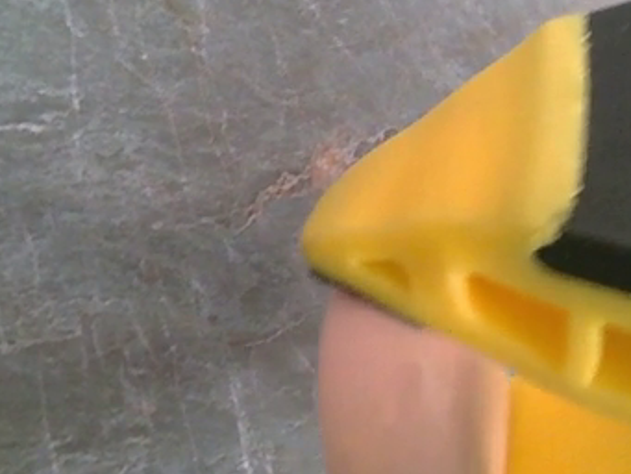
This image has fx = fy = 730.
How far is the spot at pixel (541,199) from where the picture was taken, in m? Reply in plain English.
The depth of the spot at pixel (541,199) is 0.063 metres.
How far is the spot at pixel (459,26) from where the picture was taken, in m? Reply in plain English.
The depth of the spot at pixel (459,26) is 0.238 metres.
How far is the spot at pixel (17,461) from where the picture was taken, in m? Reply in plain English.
The depth of the spot at pixel (17,461) is 0.106 metres.
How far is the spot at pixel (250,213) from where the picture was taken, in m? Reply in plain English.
The depth of the spot at pixel (250,213) is 0.152 metres.
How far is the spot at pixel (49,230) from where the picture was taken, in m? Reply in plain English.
The depth of the spot at pixel (49,230) is 0.119 metres.
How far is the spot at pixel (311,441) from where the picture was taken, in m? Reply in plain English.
The depth of the spot at pixel (311,441) is 0.149 metres.
